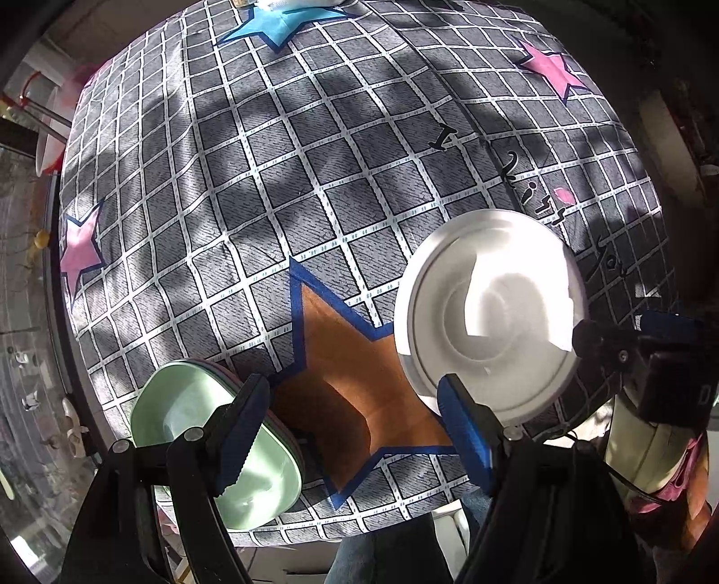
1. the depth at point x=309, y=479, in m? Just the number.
0.214
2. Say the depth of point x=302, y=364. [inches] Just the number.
8.3
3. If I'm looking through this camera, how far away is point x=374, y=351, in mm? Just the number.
209
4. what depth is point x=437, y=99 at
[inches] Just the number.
7.7
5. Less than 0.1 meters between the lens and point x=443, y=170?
no
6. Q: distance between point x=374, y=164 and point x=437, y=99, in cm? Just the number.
9.8
